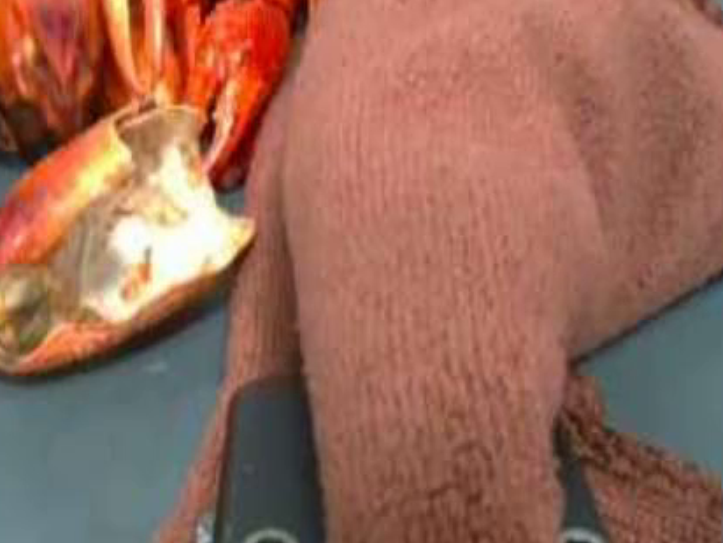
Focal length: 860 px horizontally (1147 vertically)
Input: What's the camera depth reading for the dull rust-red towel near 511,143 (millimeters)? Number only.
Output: 121
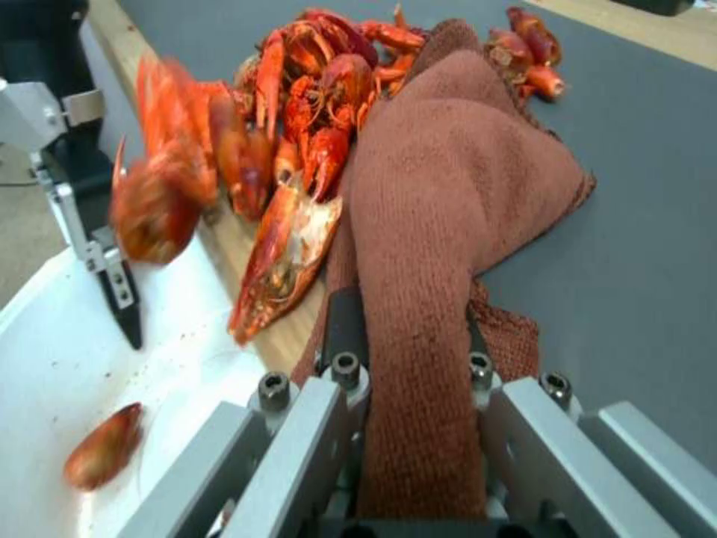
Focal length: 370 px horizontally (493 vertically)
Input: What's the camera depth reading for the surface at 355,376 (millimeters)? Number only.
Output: 88
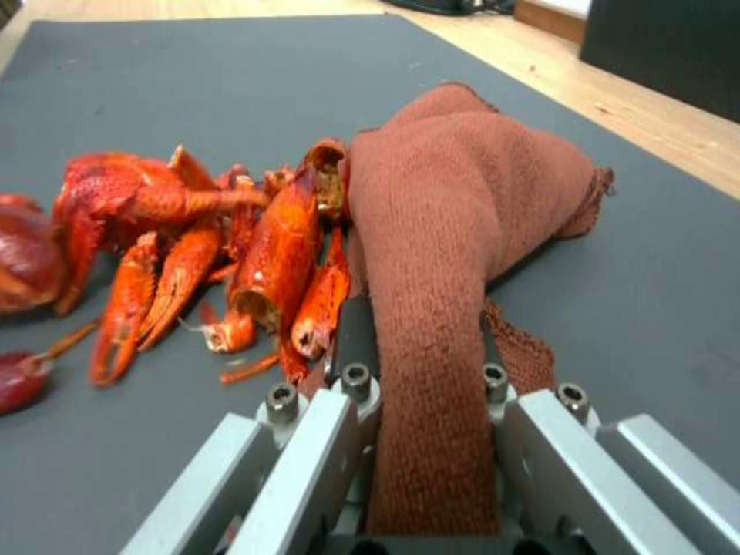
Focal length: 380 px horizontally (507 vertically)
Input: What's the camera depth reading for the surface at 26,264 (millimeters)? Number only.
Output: 127
